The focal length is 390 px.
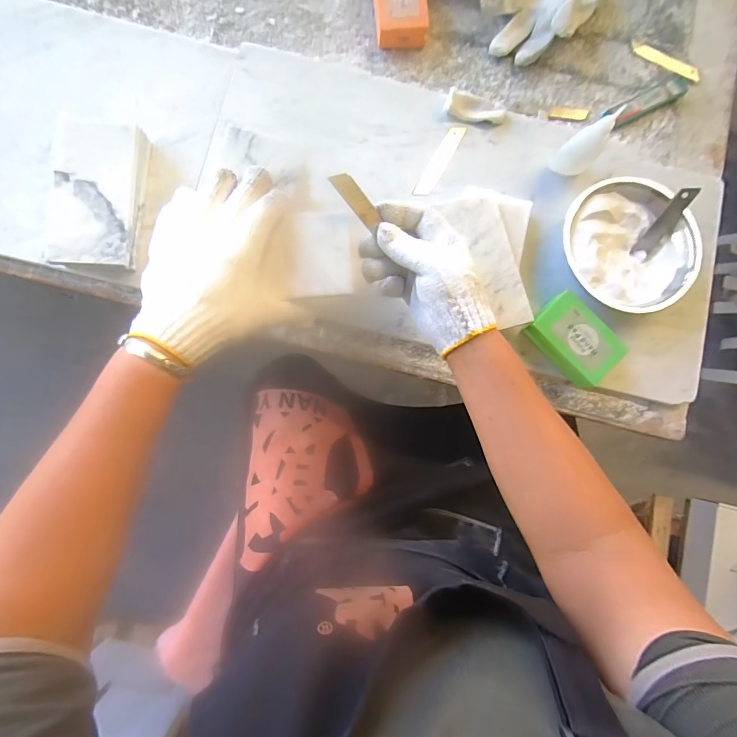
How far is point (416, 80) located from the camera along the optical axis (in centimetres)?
48.2

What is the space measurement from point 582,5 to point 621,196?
0.834ft

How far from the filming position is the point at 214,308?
29.9 cm

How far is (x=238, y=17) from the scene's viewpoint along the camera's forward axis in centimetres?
48.2

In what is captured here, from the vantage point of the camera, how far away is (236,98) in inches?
18.03

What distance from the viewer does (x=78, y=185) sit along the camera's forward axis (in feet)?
1.30

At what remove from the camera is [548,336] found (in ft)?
1.39

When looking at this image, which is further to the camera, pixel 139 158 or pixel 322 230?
pixel 139 158

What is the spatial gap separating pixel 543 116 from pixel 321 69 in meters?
0.28

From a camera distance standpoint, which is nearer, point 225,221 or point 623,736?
point 623,736

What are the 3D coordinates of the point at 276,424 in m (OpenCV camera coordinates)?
(-0.122, 0.074, 0.518)

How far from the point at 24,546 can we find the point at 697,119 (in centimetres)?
80.0

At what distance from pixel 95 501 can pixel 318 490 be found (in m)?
0.26

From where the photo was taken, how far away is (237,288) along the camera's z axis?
0.31 meters

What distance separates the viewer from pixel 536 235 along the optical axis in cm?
45.8

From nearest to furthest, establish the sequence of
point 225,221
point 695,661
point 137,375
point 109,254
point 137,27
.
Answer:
point 695,661
point 137,375
point 225,221
point 109,254
point 137,27

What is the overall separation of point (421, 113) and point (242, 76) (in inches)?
8.47

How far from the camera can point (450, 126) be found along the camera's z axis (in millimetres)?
468

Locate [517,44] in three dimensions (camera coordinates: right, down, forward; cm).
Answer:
(18.3, -39.9, 48.4)

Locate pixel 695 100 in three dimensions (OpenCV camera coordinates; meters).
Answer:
(0.419, -0.344, 0.503)

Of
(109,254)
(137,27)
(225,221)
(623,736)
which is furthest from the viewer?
(137,27)

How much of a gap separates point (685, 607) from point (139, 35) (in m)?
0.76
